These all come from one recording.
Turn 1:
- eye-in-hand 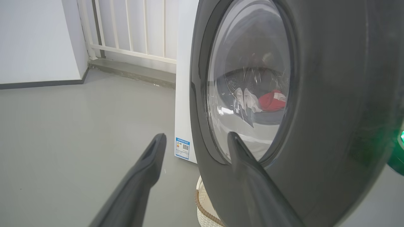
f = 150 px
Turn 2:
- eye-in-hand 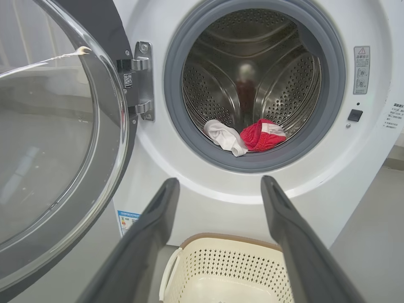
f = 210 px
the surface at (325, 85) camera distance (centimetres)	35.3
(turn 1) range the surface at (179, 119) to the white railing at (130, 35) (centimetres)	94.6
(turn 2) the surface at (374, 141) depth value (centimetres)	34.8
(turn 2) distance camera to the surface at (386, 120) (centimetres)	32.8
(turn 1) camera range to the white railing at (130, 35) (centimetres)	111.7
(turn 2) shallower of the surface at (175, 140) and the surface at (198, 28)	surface at (198, 28)
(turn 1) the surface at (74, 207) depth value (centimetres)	46.2
